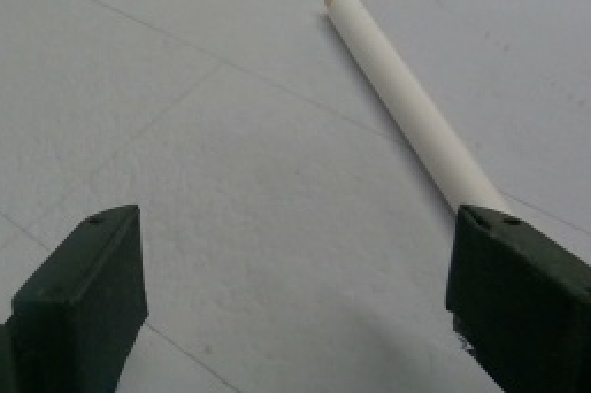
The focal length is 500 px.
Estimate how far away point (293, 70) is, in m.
0.181
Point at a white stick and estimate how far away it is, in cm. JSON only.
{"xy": [461, 180], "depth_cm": 14.2}
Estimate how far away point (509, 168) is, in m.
0.155
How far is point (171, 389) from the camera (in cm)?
11.5
